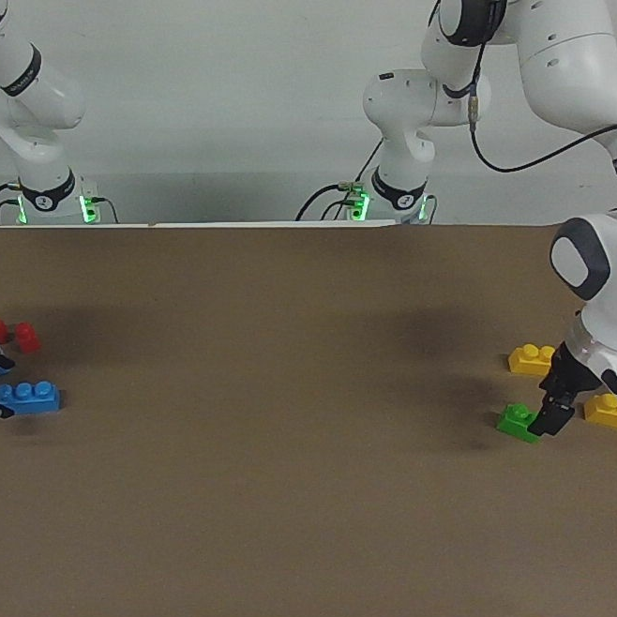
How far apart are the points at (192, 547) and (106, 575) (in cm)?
12.9
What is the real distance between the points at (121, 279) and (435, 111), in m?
0.706
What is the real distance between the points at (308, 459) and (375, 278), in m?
0.429
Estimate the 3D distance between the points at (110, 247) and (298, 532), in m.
0.689
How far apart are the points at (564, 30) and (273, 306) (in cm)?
61.3
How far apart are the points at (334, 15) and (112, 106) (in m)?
0.666
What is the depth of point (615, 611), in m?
0.811
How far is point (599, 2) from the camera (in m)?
0.704
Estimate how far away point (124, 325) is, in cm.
108.7
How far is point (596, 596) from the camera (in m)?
0.823
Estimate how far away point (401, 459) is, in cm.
94.1
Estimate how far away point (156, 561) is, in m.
0.842
